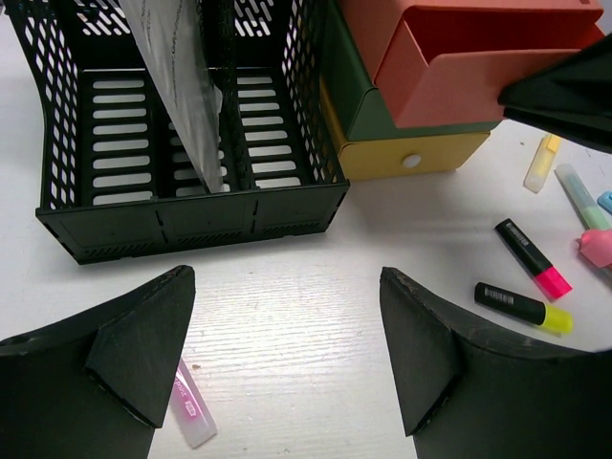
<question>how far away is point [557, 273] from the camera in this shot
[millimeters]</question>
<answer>428</answer>
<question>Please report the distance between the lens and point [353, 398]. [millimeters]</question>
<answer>344</answer>
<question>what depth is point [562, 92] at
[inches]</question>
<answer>10.0</answer>
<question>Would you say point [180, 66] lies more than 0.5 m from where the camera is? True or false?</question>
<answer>False.</answer>
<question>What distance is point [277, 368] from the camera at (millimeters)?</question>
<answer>344</answer>
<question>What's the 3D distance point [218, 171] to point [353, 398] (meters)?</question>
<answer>0.262</answer>
